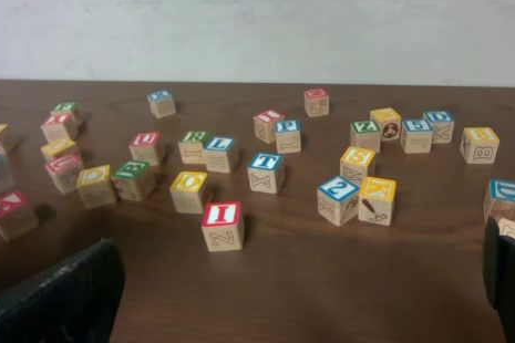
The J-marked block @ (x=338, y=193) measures four centimetres across.
